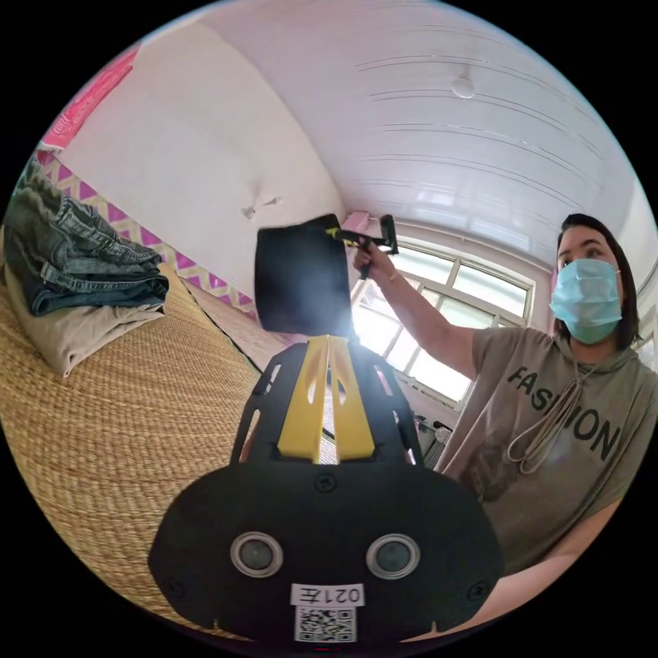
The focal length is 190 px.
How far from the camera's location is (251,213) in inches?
67.67

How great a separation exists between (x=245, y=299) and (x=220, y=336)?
1.737 metres

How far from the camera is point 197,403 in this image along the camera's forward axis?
0.712 ft

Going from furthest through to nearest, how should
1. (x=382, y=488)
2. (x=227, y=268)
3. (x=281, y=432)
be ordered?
(x=227, y=268)
(x=281, y=432)
(x=382, y=488)

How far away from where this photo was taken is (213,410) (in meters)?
0.228

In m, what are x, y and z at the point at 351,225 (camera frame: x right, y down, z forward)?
(0.303, -1.578, 2.514)

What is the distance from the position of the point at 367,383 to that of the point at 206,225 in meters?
2.109

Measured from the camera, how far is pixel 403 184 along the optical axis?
1.774m

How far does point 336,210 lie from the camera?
8.305ft

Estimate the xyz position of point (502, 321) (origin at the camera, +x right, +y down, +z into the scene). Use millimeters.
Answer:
(2066, -162, 1763)

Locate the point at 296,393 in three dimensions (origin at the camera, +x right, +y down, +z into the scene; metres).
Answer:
(-0.016, 0.026, 0.083)

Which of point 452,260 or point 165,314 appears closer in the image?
point 165,314

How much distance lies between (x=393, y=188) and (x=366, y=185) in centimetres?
37.6

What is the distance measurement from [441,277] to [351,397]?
266.8cm

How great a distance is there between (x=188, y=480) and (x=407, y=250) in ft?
9.757

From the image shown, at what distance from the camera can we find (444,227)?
2.051 metres

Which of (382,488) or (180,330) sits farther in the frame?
(180,330)

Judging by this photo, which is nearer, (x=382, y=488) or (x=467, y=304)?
(x=382, y=488)

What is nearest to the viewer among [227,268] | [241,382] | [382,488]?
[382,488]

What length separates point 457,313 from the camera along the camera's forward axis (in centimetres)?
203.0

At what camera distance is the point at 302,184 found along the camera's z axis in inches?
76.63

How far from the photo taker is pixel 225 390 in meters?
0.301

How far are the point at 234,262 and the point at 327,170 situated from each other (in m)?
1.766
